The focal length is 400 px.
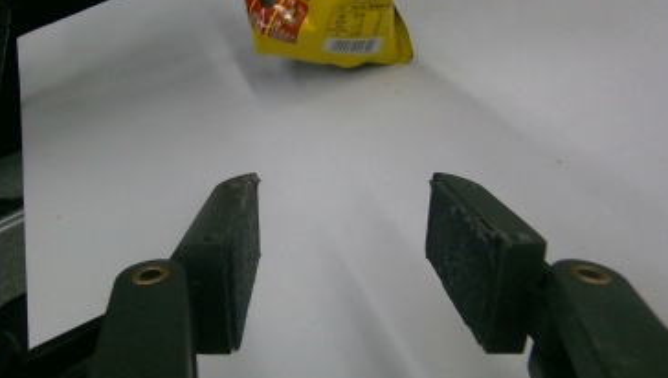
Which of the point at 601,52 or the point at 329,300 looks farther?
the point at 601,52

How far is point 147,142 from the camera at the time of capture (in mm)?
243

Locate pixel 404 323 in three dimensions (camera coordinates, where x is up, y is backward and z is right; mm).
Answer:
(-52, -156, 27)

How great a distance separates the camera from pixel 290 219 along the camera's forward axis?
0.635 ft

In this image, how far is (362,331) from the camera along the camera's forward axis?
0.16 meters

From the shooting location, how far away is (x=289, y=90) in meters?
0.25

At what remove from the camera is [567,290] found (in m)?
0.07

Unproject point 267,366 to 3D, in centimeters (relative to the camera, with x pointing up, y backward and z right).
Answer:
(-6.8, -15.3, -2.6)

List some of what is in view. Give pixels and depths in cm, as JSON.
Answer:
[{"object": "pouch", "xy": [329, 11], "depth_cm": 21.0}]

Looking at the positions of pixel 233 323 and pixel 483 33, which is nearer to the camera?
pixel 233 323

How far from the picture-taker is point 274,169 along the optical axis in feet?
0.70

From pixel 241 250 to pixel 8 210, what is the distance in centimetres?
141.3

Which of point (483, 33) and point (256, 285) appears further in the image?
point (483, 33)

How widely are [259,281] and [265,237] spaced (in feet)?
0.07

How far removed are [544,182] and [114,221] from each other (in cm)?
21.5

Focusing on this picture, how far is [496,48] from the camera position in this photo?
0.824 ft

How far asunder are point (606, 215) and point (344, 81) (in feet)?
0.51

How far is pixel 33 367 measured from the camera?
0.06m
